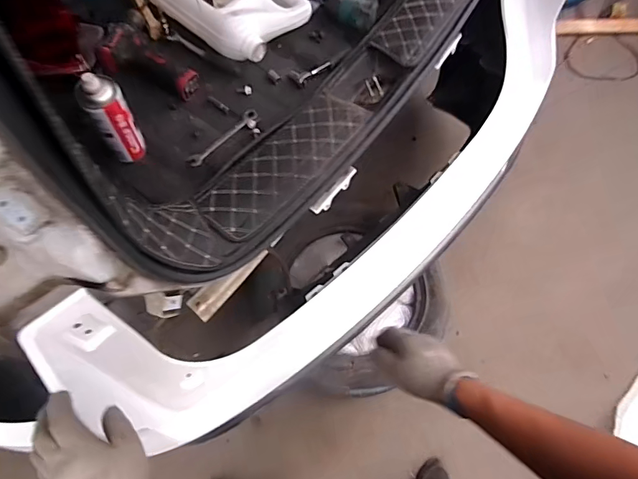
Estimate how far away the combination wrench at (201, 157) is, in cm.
81.4
